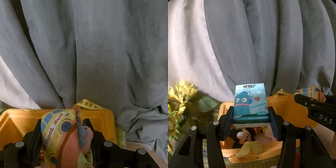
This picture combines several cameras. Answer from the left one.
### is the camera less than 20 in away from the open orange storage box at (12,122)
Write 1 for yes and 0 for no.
1

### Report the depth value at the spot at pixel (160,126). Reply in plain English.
From where the picture was taken, the spot at pixel (160,126) is about 28.7 cm away.

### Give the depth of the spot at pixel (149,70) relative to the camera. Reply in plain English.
The distance from the camera to the spot at pixel (149,70) is 24.3 cm.

